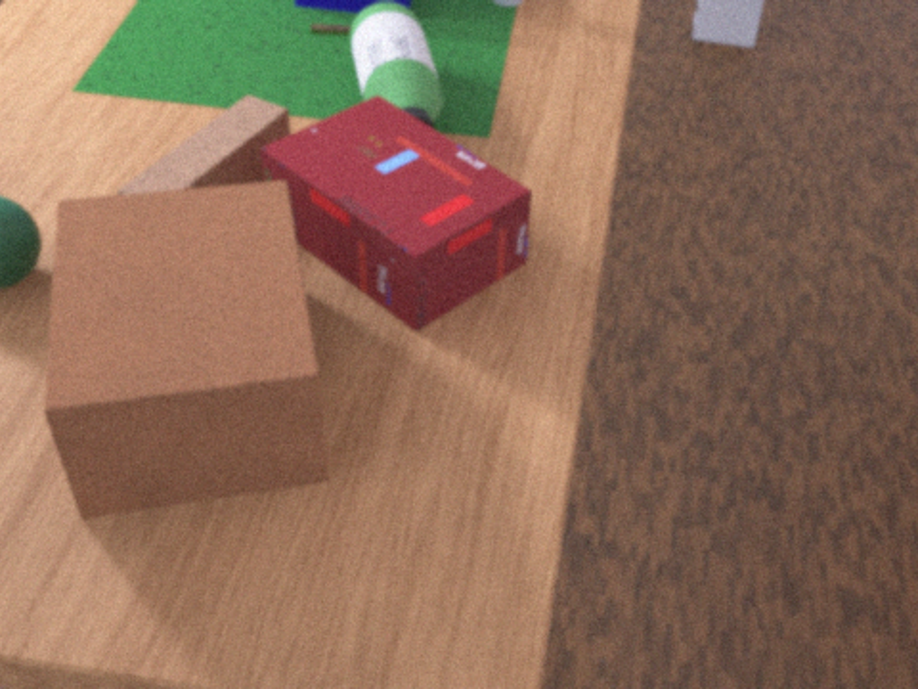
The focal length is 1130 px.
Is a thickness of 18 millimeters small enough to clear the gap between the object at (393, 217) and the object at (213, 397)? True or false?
True.

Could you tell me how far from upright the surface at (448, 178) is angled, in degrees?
Around 90°.

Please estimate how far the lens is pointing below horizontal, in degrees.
Around 44°.

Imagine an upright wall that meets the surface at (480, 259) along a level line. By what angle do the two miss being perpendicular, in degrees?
Around 90°.

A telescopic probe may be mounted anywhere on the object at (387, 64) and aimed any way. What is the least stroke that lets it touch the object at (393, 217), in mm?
Around 4 millimeters.

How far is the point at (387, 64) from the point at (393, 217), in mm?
Around 183 millimeters.

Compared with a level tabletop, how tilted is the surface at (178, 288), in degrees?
Around 0°.

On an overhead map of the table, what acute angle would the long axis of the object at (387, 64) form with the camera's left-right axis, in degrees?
Around 80°.

